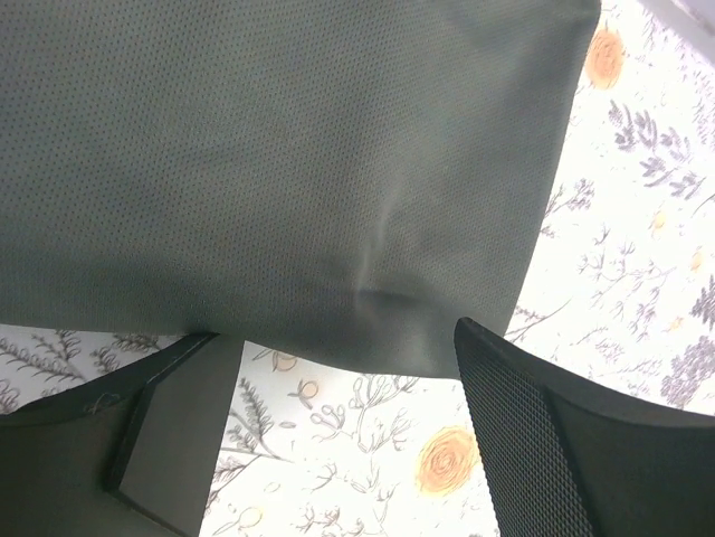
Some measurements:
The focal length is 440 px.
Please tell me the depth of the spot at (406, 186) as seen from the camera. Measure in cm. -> The camera is 15 centimetres from the spot at (406, 186).
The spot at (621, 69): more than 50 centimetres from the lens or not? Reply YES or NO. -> NO.
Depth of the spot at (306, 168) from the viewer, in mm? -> Estimated at 128 millimetres.
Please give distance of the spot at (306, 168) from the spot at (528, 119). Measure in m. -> The distance is about 0.11 metres.
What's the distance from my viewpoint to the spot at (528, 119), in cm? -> Around 18 centimetres.
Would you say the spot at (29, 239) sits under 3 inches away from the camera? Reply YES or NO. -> NO.
